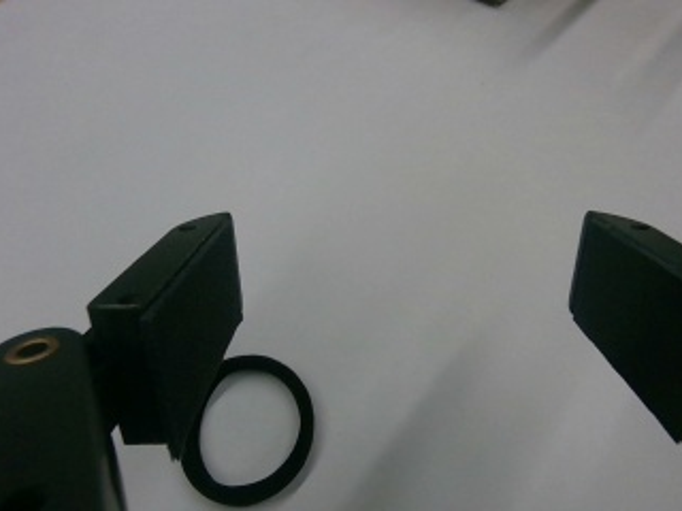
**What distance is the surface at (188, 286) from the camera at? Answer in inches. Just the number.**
3.3

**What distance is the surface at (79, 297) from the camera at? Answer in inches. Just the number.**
7.8

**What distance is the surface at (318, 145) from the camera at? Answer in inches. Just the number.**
9.3

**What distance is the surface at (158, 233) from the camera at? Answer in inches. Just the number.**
8.4

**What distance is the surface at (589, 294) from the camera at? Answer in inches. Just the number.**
3.9

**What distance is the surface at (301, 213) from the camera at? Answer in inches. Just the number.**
8.4

